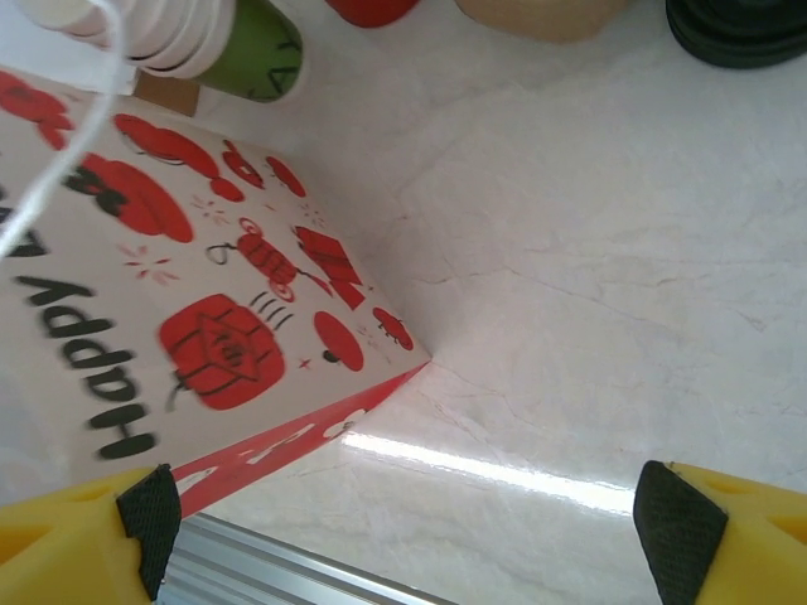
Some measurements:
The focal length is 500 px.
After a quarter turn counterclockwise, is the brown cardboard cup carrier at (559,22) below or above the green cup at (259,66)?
above
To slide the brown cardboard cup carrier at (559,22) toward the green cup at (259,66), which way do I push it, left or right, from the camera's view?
left
